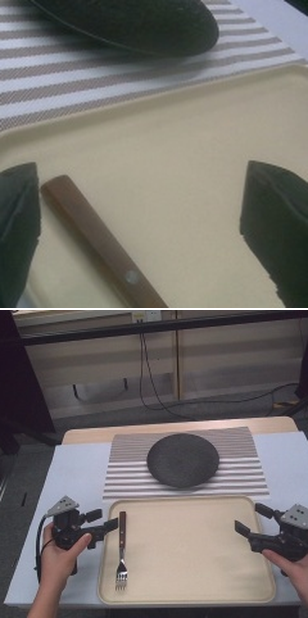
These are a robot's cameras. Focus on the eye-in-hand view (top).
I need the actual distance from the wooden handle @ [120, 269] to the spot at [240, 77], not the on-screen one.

22.9 centimeters

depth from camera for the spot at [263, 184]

9.2 centimeters

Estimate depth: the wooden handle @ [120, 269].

15.7 centimeters

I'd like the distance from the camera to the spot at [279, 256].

8.6 centimeters

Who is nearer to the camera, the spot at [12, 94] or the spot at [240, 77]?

the spot at [12, 94]

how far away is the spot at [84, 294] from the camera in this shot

15.0 centimeters

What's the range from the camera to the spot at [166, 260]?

17.9 centimeters

